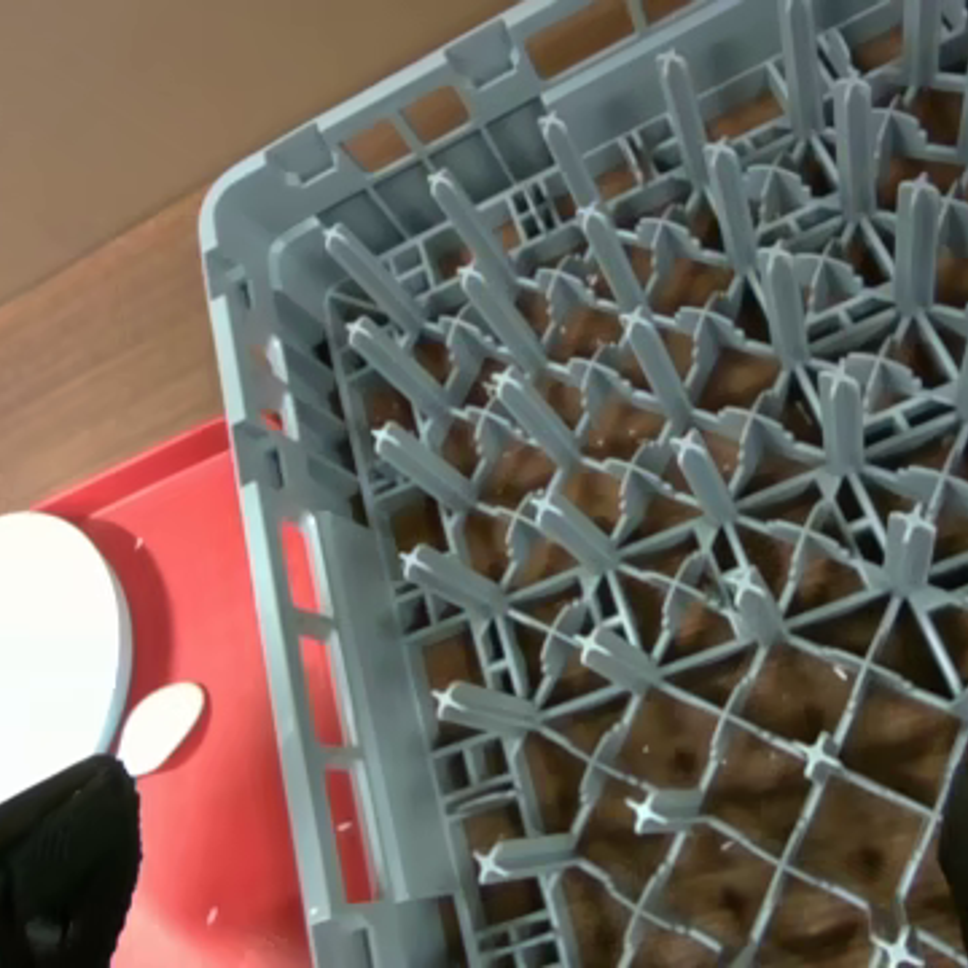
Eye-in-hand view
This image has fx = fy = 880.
[INFO] the grey dishwasher rack at [842, 461] left or right of hand: Right
[INFO] the grey dishwasher rack at [842, 461] approach-axis distance ahead of gripper: 23.9 centimeters
